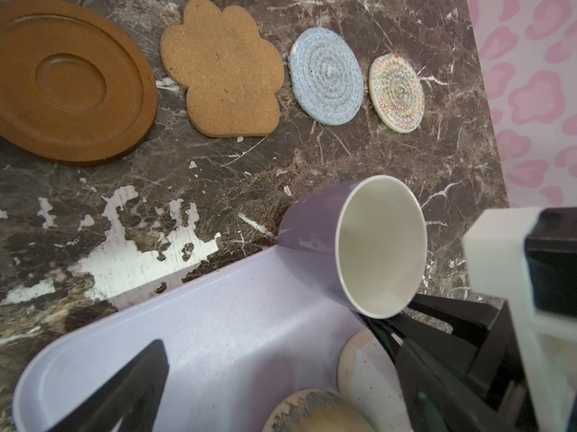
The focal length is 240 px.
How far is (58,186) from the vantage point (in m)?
0.167

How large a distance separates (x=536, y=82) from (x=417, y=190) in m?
0.369

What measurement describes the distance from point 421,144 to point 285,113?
0.751 feet

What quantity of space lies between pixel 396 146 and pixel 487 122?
0.886 feet

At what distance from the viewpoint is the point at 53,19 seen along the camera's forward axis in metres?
0.165

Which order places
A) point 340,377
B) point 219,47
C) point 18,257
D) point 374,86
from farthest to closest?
point 374,86
point 340,377
point 219,47
point 18,257

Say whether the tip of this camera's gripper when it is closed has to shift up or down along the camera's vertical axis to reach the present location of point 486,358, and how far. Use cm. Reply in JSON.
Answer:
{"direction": "down", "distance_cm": 1.8}

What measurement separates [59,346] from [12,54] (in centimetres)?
18.2

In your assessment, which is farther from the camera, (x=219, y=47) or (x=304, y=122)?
(x=304, y=122)

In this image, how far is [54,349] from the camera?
0.151 metres

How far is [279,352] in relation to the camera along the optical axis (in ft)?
0.765

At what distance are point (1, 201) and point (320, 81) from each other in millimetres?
290

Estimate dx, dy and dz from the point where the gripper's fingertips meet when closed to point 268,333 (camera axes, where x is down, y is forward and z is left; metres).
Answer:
(0.053, 0.135, 0.015)

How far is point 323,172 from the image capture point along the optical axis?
0.911ft

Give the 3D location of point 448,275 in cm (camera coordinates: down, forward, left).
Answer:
(8.4, 37.4, -24.1)

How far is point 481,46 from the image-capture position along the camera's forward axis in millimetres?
525

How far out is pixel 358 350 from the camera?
0.797 feet

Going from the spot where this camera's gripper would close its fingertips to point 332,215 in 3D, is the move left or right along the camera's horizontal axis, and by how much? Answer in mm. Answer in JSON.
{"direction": "right", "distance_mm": 31}

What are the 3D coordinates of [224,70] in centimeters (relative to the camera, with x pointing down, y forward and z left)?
(-12.8, 22.5, 6.0)

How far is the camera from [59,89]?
6.52 inches

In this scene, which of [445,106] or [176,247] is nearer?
[176,247]

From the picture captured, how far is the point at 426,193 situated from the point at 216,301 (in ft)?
1.065

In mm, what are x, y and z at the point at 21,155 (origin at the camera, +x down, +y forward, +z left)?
(-39, 159, 182)

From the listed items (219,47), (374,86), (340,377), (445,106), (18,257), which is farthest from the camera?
(445,106)

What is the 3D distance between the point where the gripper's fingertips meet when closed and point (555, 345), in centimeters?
11.3

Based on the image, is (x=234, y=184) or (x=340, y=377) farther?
(x=340, y=377)

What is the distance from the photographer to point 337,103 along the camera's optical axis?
0.941ft
